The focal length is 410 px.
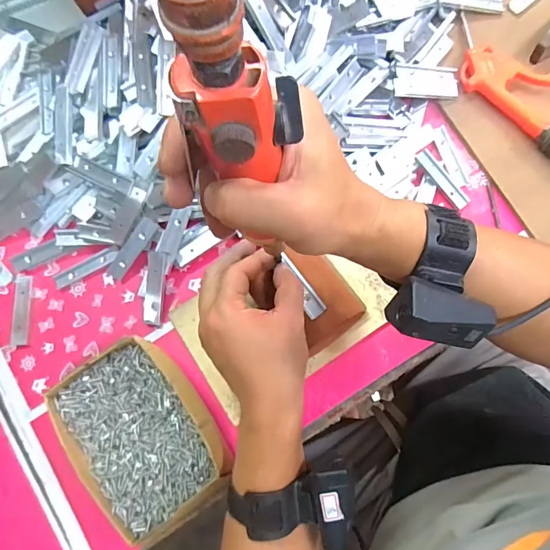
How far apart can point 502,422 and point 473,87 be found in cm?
37.9

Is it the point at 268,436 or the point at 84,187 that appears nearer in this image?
the point at 268,436

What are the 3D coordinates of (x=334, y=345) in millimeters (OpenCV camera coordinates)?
(68, 78, 437)

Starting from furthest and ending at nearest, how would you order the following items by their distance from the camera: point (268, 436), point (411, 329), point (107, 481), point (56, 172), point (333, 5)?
point (56, 172) → point (333, 5) → point (107, 481) → point (268, 436) → point (411, 329)

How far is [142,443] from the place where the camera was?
41.2 cm

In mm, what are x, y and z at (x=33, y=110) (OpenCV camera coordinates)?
(-279, -194, 562)

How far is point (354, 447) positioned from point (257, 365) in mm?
278

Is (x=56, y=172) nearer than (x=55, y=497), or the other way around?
(x=55, y=497)

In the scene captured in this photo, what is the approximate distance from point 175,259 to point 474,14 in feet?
1.509

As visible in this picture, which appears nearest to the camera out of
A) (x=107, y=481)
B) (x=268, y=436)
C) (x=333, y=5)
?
(x=268, y=436)

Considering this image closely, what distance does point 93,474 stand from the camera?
41.0 cm

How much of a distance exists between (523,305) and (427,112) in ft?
0.979

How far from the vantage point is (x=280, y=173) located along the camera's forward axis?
0.733 ft

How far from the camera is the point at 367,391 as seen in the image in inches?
16.57

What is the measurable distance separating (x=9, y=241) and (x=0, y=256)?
19 mm

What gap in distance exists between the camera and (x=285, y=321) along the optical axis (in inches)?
13.01

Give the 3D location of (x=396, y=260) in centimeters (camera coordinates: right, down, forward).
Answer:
(8.2, -0.9, 26.2)

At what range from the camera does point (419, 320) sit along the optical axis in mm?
234

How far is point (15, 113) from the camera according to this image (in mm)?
562

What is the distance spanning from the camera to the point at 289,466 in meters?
0.316

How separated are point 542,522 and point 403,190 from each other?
34.0 centimetres

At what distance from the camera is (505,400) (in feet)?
1.357
